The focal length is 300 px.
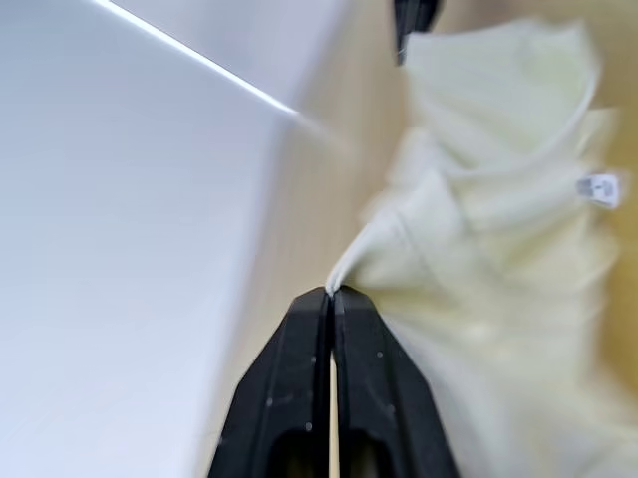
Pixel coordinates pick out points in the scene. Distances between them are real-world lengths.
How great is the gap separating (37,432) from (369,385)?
594 mm

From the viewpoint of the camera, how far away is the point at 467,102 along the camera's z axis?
18.9 cm

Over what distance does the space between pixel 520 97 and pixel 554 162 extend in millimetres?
50

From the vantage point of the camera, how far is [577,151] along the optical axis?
164mm

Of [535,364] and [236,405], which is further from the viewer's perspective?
[535,364]

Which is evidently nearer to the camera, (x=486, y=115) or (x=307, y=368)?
(x=307, y=368)

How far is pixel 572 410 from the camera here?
13.3cm

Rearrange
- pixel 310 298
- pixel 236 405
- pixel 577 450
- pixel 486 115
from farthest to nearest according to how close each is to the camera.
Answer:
pixel 486 115 > pixel 577 450 > pixel 310 298 > pixel 236 405

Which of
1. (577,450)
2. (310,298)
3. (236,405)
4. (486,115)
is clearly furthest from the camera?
(486,115)

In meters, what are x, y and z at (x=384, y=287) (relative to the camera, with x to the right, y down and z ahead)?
(0.021, 0.010, 0.103)

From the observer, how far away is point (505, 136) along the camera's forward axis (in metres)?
0.177

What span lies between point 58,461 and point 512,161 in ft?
2.111

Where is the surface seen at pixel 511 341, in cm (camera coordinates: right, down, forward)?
(9.4, 4.1, 15.0)

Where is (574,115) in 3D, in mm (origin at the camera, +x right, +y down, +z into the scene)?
(143, -82, 171)

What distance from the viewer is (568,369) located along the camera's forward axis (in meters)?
0.144

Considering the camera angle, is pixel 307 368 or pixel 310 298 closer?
pixel 307 368

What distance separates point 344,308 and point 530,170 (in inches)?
5.95

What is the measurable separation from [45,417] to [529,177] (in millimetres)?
641

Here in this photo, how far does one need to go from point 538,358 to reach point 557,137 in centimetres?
12.1

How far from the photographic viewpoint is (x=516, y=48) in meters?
0.189

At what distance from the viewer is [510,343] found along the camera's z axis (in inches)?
5.88

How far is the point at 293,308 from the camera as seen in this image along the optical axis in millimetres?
80

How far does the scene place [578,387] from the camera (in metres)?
0.139
